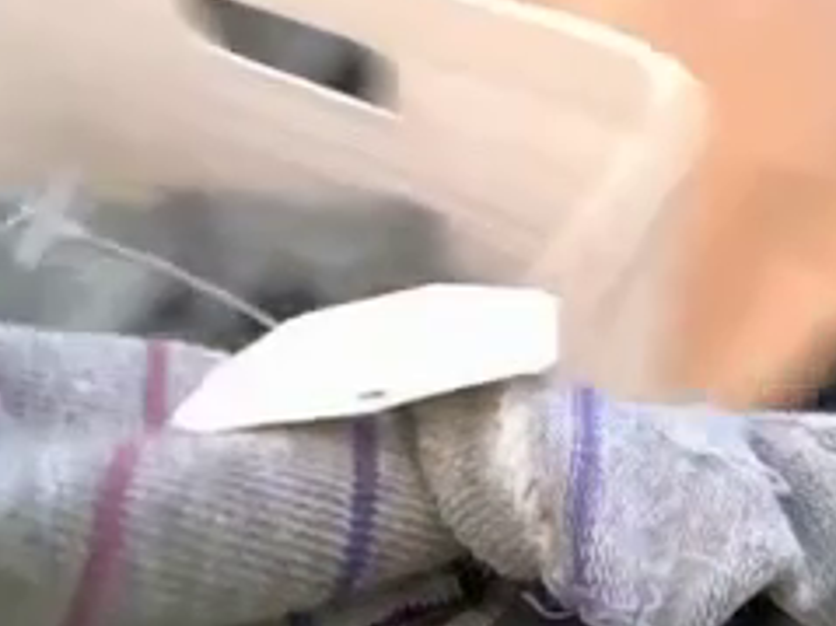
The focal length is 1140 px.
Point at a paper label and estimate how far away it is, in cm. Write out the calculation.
Position in the image: (369, 354)
Endpoints: (191, 397), (556, 313)
Apparent span = √((556 − 191)² + (397 − 313)²) = 375 px
Actual span ≈ 3.4 cm
Depth = focal length × actual span / apparent span = 1140 × 3.4 / 375 = 10.3 cm
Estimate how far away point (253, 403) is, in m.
0.103
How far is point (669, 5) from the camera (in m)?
0.598
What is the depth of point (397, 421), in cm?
10.4
